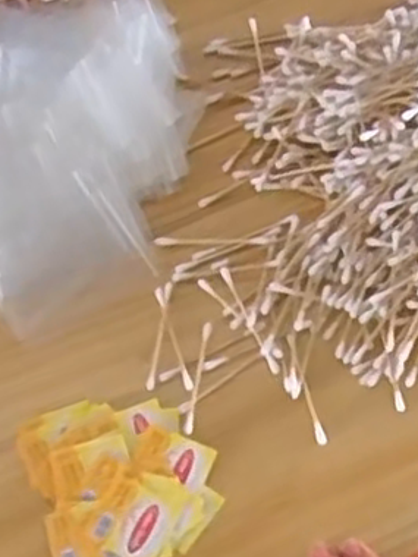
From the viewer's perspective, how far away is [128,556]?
0.517m

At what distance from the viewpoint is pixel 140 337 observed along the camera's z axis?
589 mm

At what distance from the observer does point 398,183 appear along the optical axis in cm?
58.5

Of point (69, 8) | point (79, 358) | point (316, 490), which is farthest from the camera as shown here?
point (69, 8)

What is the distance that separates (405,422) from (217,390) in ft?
0.369

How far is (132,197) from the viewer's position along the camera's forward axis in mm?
617

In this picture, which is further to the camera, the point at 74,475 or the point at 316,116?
the point at 316,116

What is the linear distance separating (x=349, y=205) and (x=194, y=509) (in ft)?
0.699

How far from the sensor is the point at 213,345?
57.7cm

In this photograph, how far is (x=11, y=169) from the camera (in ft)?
2.041

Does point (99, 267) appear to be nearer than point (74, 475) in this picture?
No

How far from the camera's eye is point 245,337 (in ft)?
1.888

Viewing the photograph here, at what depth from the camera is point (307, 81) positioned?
0.639 m

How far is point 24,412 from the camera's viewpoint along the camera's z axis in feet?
1.861

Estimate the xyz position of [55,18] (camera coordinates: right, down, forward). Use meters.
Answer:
(-0.105, -0.177, 0.675)

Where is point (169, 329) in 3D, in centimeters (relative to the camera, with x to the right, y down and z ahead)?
(-2.4, 3.1, 58.4)

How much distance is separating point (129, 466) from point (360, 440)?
0.439 feet

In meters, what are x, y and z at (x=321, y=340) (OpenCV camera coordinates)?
(0.069, 0.038, 0.574)

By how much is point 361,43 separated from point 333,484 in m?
0.298

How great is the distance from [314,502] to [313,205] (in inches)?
7.67

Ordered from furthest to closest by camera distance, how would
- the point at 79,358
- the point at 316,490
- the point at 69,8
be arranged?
the point at 69,8 → the point at 79,358 → the point at 316,490

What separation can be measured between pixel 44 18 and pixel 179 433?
1.014 ft

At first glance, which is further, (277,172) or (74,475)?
(277,172)
